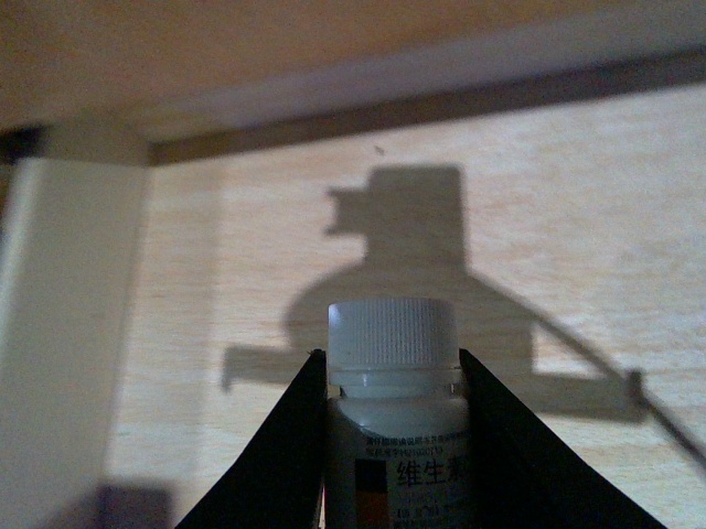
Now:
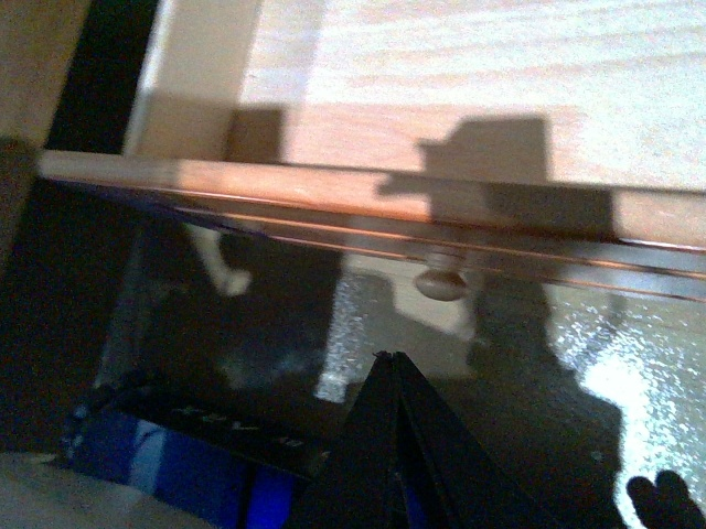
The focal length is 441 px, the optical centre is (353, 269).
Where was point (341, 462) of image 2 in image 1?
on the gripper
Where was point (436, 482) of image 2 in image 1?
on the gripper
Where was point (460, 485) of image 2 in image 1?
on the gripper
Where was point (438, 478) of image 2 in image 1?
on the gripper
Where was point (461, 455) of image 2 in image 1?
on the gripper
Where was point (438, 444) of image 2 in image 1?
on the gripper
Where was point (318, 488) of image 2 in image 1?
on the gripper
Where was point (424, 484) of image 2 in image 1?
on the gripper
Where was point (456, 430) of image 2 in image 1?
on the gripper
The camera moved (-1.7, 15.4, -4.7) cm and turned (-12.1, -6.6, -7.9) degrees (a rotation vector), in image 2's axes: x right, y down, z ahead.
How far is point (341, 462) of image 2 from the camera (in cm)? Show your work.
Same point in image 1: it moves with the camera, so can't triangulate
Estimated depth ≈ 6.6 cm
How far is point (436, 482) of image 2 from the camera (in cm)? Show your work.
Same point in image 1: it moves with the camera, so can't triangulate
Estimated depth ≈ 6.5 cm
